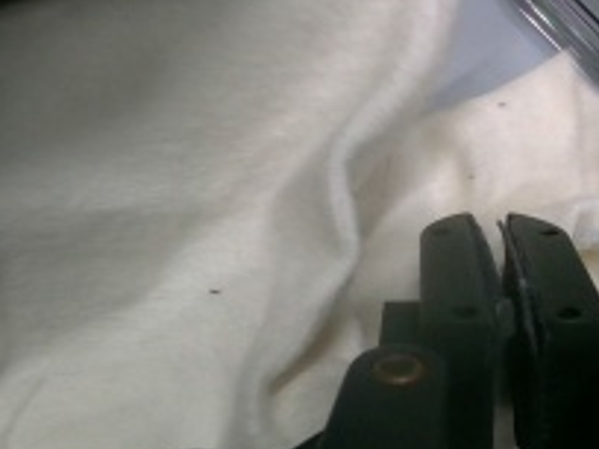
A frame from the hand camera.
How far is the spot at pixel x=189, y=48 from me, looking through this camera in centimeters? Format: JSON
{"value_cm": 8.7}
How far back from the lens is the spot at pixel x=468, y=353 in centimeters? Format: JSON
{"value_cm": 7.2}
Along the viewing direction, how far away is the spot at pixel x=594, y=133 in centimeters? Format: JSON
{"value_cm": 13.0}
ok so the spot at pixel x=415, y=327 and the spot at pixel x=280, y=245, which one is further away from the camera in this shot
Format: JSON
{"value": "spot at pixel x=280, y=245"}
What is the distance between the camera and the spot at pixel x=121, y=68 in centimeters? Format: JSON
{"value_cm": 8.6}
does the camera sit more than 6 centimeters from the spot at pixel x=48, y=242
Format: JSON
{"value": true}
